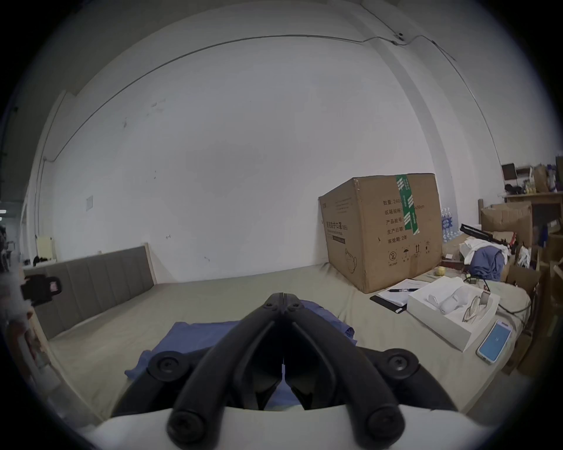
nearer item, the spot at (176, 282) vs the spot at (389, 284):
the spot at (389, 284)
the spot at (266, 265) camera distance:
4.0 feet
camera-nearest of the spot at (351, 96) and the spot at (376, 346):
the spot at (376, 346)
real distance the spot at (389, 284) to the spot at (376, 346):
1.3 feet
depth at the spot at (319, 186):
4.0 feet
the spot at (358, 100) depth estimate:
4.0 feet
